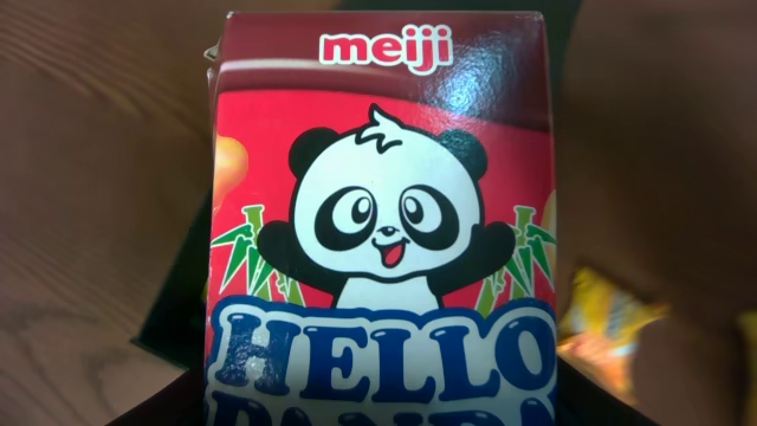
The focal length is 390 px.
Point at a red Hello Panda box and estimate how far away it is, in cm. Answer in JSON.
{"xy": [380, 326], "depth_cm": 6.2}
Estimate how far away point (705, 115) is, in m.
0.31
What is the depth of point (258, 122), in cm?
6.6
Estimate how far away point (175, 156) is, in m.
0.36
